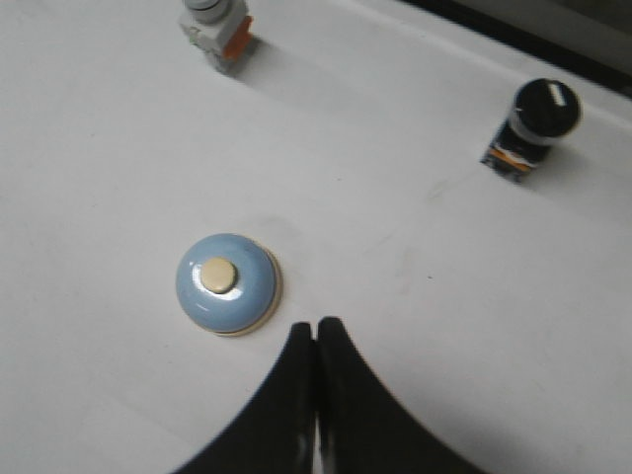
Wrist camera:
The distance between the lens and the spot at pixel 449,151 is 13 in.
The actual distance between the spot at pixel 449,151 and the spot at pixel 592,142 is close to 4 in.
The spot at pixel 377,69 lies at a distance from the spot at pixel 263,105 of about 3 in.
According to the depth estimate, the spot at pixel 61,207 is 13 in from the camera.
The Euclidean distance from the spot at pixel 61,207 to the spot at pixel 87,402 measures 5 in.
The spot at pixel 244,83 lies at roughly 14 in from the camera.
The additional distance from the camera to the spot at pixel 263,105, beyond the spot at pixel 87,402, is 2 in.
